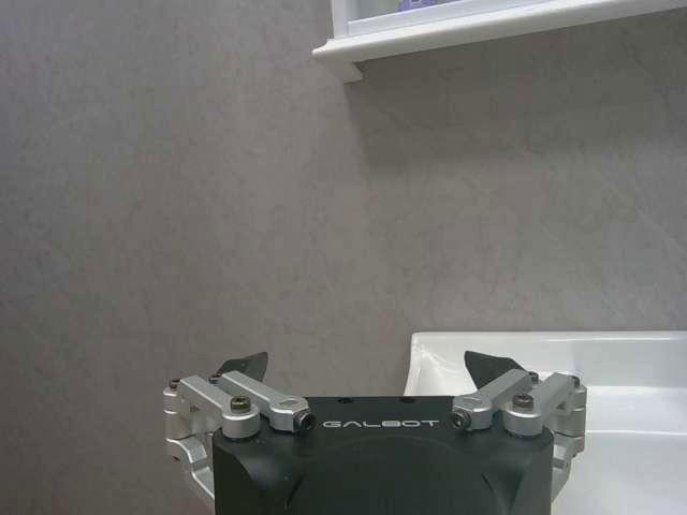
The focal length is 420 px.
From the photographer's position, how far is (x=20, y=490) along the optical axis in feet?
2.95

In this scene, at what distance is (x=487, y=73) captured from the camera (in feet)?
1.72

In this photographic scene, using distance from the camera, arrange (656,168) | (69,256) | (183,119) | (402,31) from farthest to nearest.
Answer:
(69,256) → (183,119) → (656,168) → (402,31)

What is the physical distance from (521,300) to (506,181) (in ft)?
0.53

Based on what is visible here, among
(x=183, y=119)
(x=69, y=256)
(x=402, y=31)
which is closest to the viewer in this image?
(x=402, y=31)

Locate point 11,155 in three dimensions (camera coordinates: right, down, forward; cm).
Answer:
(-58.6, -19.1, 72.9)

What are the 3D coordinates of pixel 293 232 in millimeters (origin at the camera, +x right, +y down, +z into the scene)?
(-77, -47, 632)

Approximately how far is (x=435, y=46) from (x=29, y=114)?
0.68m

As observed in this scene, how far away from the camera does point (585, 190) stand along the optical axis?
525 millimetres

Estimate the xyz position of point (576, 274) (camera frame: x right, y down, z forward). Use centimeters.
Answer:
(30.4, 1.4, 54.7)

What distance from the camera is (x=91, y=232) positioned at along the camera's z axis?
721 mm

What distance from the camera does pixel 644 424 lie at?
0.47 meters

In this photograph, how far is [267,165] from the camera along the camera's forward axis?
61.7 cm

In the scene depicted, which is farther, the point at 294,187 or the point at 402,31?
the point at 294,187

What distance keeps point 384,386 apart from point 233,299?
0.912ft

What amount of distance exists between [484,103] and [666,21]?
8.19 inches

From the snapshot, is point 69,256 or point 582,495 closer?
point 582,495

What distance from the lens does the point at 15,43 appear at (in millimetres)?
682

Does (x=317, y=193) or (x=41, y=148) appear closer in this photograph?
(x=317, y=193)

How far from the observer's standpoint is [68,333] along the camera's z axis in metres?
0.78

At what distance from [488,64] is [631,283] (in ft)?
1.09

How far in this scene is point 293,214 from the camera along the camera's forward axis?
0.62 metres

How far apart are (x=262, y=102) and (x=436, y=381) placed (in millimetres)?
458
